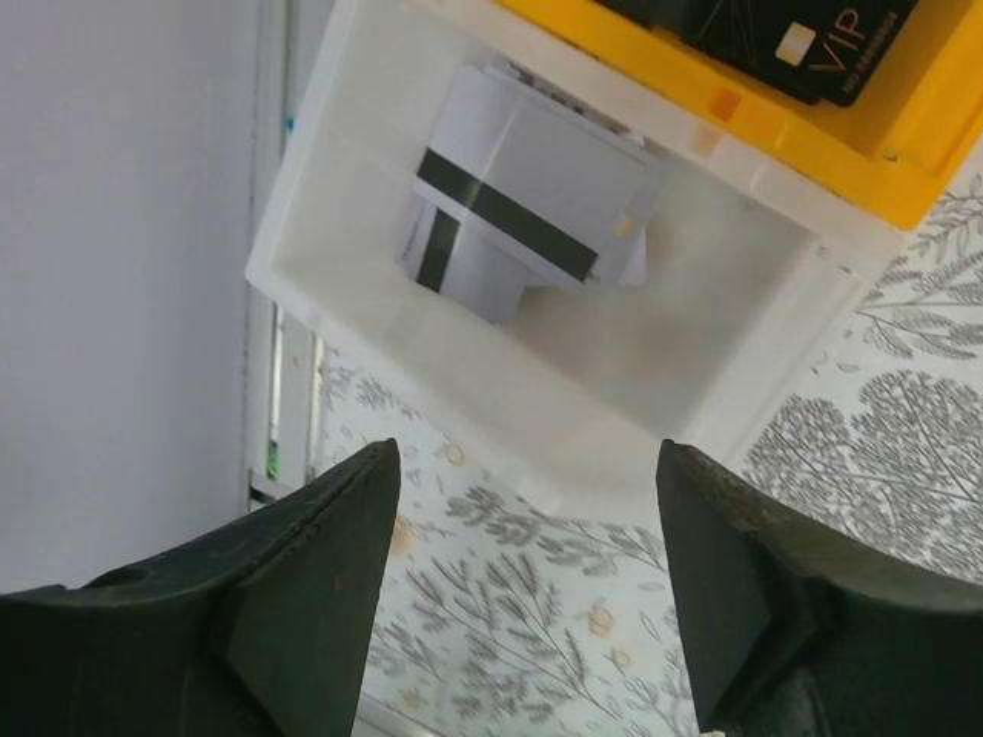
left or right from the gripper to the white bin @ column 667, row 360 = right
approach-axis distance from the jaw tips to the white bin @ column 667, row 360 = 89 millimetres
